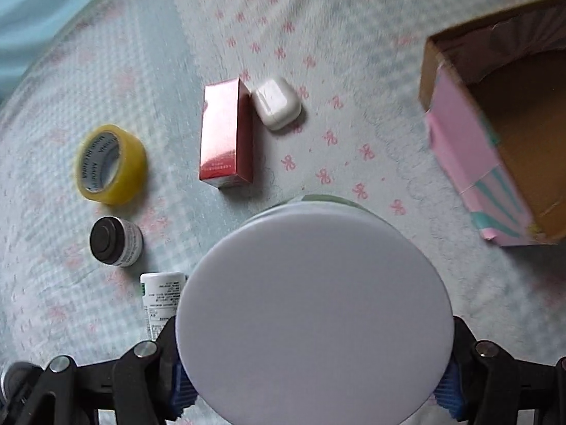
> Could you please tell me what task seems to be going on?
A gripper seems to be holding a container with a white lid, perhaps to move it somewhere.
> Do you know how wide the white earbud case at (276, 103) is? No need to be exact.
Roughly 46 mm.
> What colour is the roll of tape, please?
The roll of tape is yellow.
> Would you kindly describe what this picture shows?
A gripper holds a large white-topped container above a patterned cloth, on which lie a roll of tape, a red box, a small white case, small bottles and an open cardboard box.
